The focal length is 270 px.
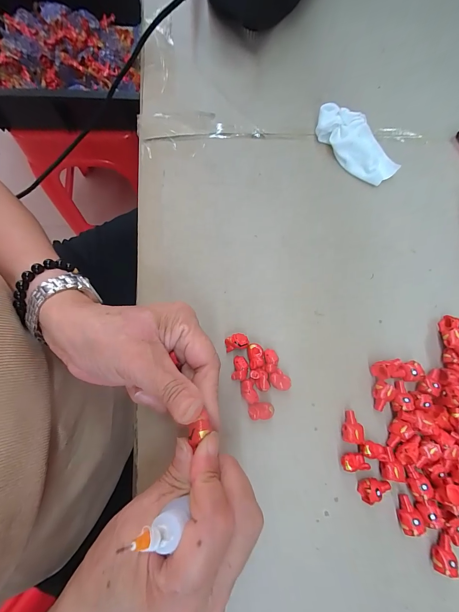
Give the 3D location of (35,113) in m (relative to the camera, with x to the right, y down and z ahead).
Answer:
(-0.361, -0.360, 0.510)

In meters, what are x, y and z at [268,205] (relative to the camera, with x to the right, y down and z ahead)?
(0.038, -0.098, 0.268)

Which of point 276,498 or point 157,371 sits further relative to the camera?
point 276,498

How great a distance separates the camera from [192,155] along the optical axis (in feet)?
0.923

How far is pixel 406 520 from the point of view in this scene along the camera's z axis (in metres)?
0.218

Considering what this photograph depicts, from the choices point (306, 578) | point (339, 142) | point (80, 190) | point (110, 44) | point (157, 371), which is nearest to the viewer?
point (157, 371)

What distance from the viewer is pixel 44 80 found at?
52.4cm

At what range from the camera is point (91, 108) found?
0.503 metres

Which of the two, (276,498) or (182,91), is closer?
(276,498)

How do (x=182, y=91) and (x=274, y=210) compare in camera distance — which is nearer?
(x=274, y=210)

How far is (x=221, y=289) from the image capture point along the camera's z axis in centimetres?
25.8

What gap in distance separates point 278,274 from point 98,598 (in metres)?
0.247

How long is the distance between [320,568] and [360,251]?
0.272 m

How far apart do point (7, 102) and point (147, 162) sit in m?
0.425

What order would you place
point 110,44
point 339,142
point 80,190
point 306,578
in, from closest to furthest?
point 306,578, point 339,142, point 110,44, point 80,190

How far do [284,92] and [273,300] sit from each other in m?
0.293

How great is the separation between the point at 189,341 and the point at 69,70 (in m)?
0.662

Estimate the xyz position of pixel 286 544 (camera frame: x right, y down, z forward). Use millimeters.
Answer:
(45, 187, 215)

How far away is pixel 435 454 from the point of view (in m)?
0.227

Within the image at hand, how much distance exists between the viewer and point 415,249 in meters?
0.273

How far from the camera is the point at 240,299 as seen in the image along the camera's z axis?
256 mm

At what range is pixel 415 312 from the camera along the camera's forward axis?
264 mm

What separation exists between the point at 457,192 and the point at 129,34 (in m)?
0.735
